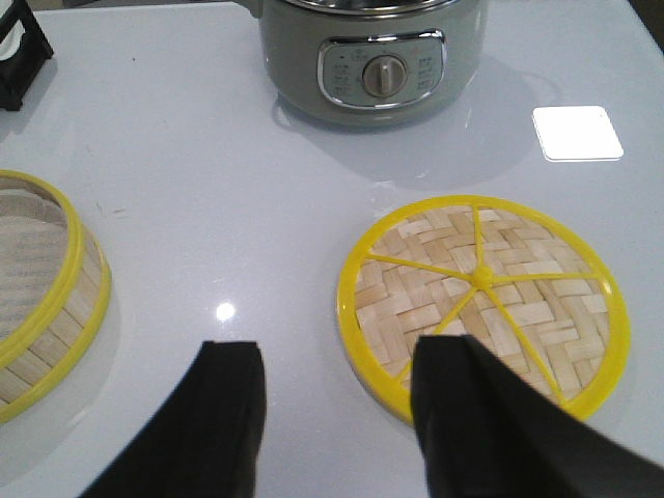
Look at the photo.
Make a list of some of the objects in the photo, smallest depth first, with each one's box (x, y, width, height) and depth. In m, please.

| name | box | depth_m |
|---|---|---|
| black plastic object | [81, 342, 185, 156] | 0.080 |
| black plastic object | [411, 336, 253, 162] | 0.084 |
| round bamboo basket | [0, 170, 111, 253] | 0.376 |
| round bamboo basket | [337, 196, 293, 226] | 0.394 |
| black plastic object | [0, 0, 54, 111] | 0.625 |

